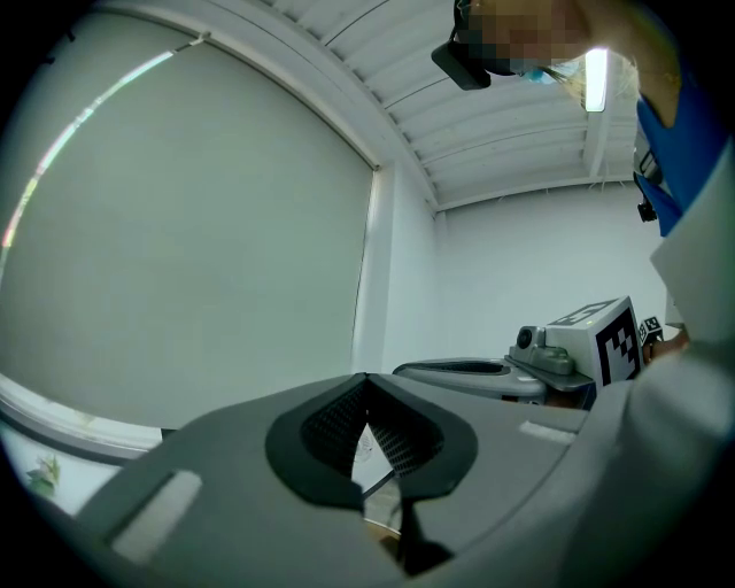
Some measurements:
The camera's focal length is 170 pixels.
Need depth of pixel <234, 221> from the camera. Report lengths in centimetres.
59.9
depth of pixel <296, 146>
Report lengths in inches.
32.8
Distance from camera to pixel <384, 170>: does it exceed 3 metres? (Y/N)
N
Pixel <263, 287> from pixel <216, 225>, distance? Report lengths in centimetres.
32.7
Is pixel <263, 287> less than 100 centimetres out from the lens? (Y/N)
Y
